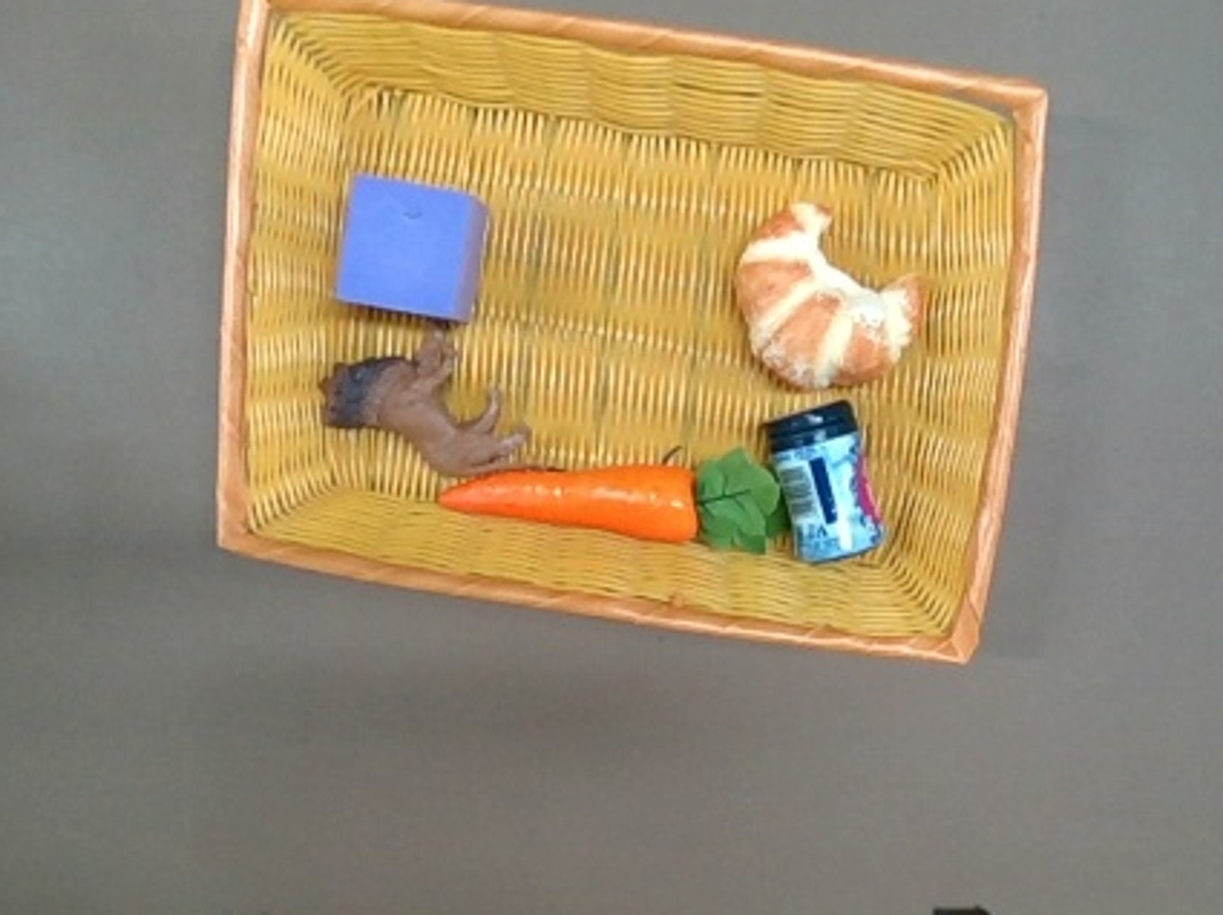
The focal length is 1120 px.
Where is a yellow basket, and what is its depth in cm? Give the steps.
Pixel: (628, 151)
Edges: (227, 270), (1020, 375)
Apparent size = sqrt((1020 - 227)^2 + (375 - 270)^2) = 800 px
Actual size ≈ 39.2 cm
Depth = focal length * actual size / apparent size = 1120 * 39.2 / 800 = 54.9 cm
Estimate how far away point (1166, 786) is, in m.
0.63
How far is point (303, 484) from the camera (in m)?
0.61
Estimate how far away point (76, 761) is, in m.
0.65
